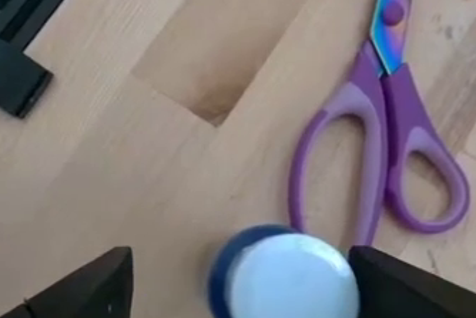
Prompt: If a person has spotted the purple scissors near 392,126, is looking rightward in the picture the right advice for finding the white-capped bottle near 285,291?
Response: no

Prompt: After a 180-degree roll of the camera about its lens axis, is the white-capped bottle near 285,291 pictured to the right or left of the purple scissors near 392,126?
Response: right

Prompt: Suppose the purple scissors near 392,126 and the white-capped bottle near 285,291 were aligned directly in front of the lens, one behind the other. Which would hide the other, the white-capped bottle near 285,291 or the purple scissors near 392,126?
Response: the white-capped bottle

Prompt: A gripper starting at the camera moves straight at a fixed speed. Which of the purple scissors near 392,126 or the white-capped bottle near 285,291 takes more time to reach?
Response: the purple scissors

